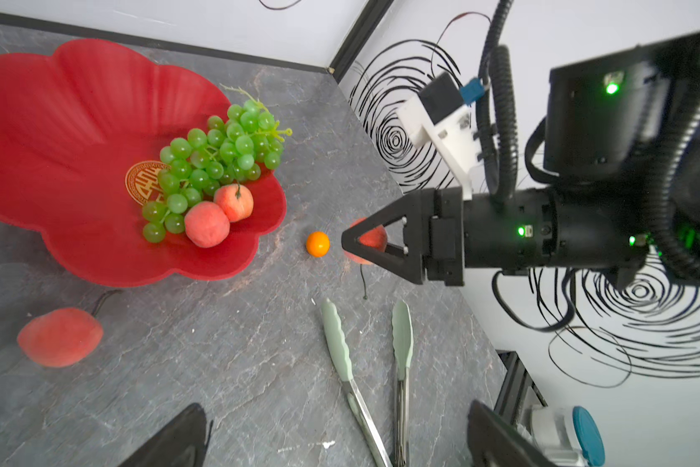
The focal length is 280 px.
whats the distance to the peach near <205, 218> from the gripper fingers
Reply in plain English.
Straight-line range from the fingertips to the peach near <205, 218>: 9.4 inches.
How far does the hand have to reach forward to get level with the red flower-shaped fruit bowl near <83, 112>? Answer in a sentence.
Along the tool axis, the red flower-shaped fruit bowl sits beyond the tool tip by 9.8 inches.
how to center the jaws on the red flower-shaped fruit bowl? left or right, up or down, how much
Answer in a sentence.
The gripper is lined up with the red flower-shaped fruit bowl once it moves 9.8 inches to the left and 3.2 inches up.
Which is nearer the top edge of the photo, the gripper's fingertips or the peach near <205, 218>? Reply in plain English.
The peach near <205, 218> is nearer the top of the photo than the gripper's fingertips.
